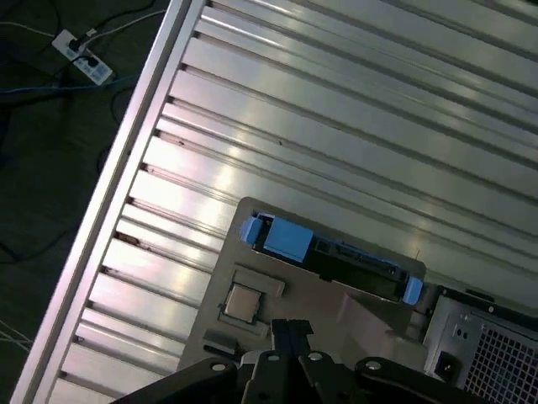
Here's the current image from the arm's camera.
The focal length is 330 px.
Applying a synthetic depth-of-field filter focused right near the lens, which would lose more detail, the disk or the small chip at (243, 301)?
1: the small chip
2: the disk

1

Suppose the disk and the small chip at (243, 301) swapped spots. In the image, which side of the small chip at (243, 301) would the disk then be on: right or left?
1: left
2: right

1

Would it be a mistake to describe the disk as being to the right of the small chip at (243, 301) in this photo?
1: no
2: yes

1

